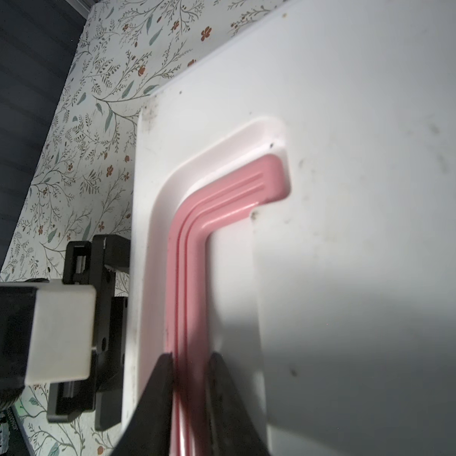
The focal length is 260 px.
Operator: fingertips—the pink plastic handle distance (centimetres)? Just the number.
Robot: 5.9
